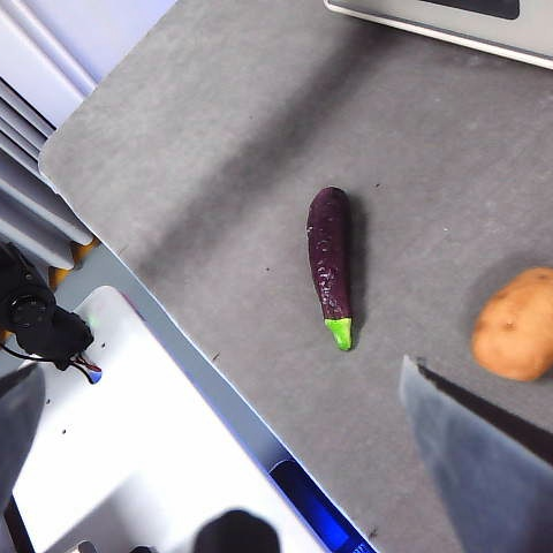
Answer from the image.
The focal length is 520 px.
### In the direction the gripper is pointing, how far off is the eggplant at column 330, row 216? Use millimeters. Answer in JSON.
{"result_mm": 376}

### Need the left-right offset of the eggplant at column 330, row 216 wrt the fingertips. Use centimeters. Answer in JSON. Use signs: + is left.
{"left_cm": -9.8}

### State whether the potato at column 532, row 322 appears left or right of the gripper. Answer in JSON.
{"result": "right"}

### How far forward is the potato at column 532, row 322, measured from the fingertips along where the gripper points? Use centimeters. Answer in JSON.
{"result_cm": 21.3}

